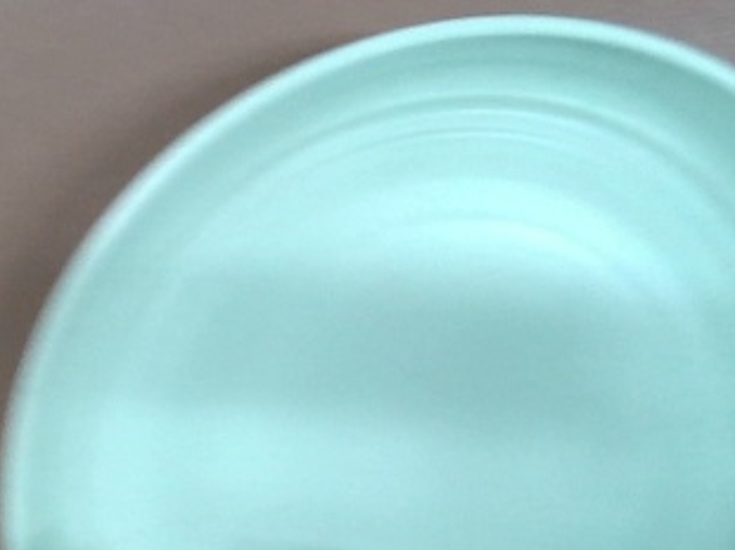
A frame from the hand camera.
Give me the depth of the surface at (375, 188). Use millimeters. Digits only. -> 199
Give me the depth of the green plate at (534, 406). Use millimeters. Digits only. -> 218
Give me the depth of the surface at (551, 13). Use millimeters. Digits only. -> 208
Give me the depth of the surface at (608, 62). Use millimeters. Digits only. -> 190
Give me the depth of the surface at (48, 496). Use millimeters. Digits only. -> 178
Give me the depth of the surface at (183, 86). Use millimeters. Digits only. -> 192
